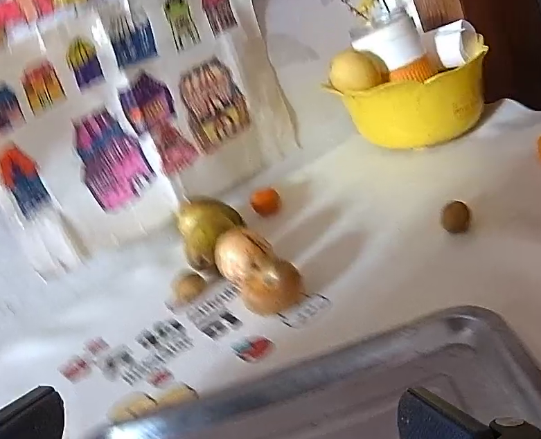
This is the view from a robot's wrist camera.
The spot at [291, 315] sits 41.0 centimeters from the camera.
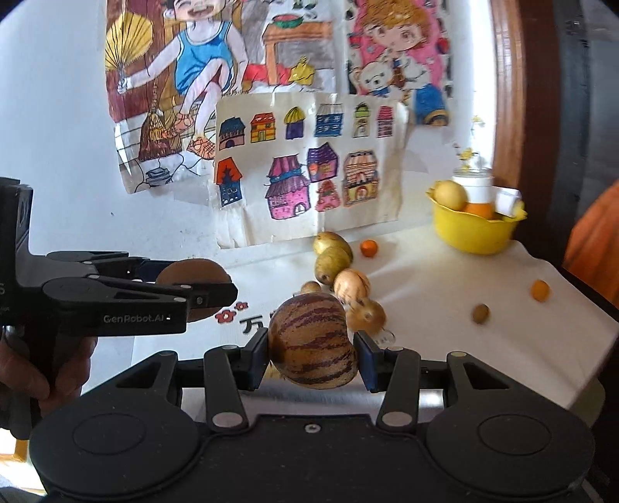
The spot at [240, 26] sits 31.7 centimeters from the camera.
